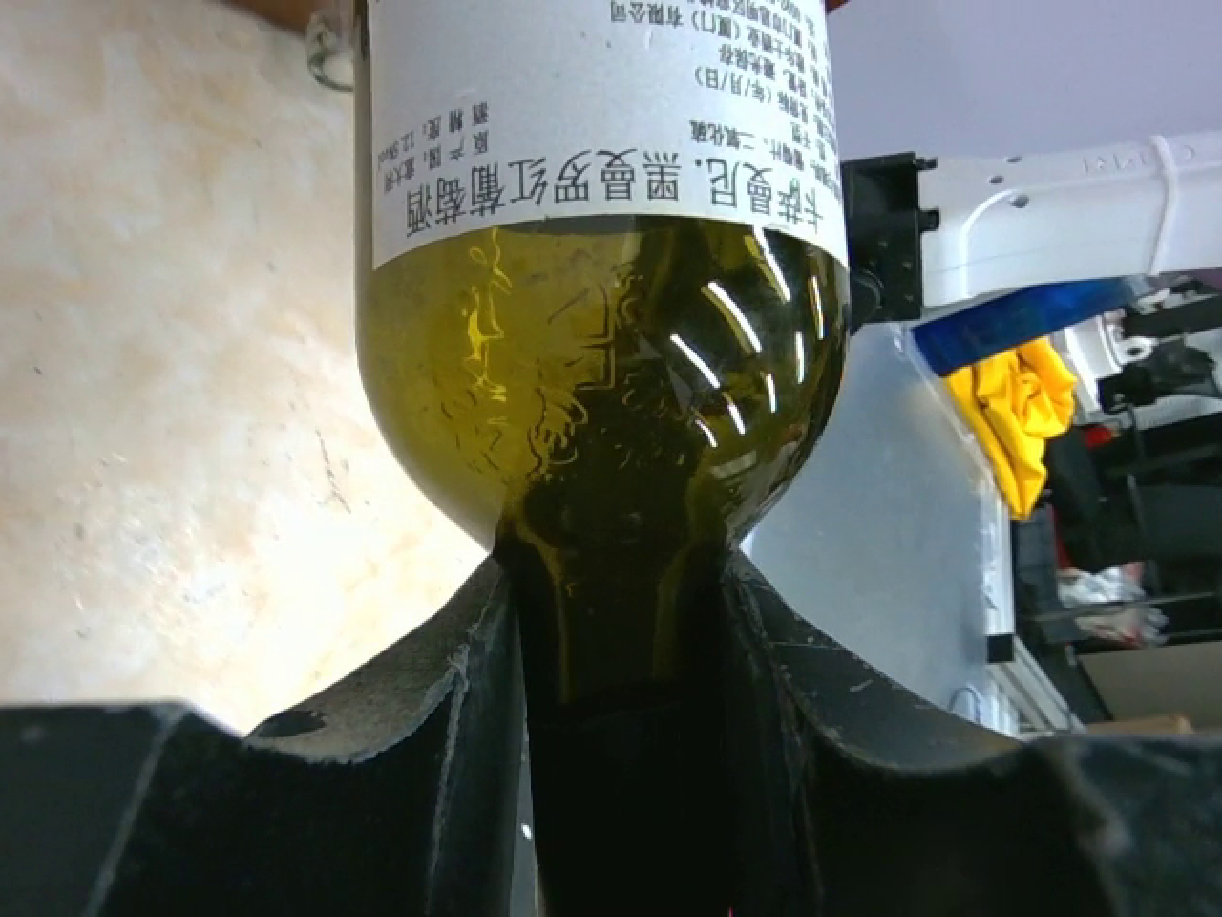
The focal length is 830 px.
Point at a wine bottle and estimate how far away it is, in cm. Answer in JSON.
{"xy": [604, 306], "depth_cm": 9.5}
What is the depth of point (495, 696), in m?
0.10
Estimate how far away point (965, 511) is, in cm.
85.4
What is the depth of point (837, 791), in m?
0.06
